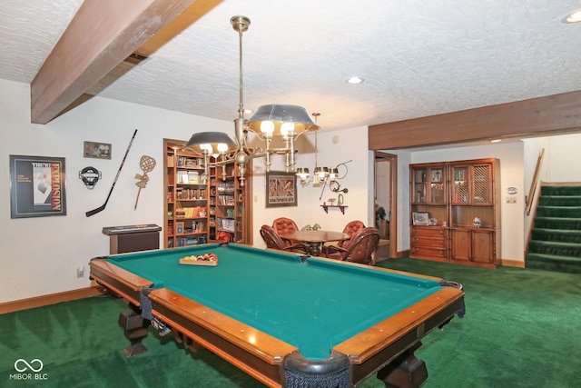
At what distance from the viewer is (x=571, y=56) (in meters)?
2.88

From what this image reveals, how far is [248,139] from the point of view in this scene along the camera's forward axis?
585cm

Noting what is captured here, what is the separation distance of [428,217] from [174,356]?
5.97m

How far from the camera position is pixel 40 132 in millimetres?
3723

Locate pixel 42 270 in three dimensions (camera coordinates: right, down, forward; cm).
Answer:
(-290, 89, 376)

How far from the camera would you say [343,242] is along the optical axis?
5551mm

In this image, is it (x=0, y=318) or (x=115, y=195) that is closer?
(x=0, y=318)

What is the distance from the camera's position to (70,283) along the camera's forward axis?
13.0 feet

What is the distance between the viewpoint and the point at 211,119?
209 inches

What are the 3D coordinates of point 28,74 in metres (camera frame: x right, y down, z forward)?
(-2.73, -1.24, 3.36)

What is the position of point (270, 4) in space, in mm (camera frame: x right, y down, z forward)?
(-127, -1231, 2092)

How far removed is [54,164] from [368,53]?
12.2 ft

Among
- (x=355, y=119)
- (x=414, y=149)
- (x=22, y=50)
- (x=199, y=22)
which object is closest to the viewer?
(x=199, y=22)

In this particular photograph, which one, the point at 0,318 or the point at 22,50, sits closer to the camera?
the point at 22,50

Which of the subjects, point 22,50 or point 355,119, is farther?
point 355,119

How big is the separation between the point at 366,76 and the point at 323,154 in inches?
125

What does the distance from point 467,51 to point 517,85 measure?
1.33 m

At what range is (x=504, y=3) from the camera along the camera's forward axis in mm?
2068

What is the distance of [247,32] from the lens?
2.46 metres

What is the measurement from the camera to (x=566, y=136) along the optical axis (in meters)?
7.55

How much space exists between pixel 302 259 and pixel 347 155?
3.74 meters

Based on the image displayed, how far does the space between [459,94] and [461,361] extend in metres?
2.97

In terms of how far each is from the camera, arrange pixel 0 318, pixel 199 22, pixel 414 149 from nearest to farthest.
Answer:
1. pixel 199 22
2. pixel 0 318
3. pixel 414 149
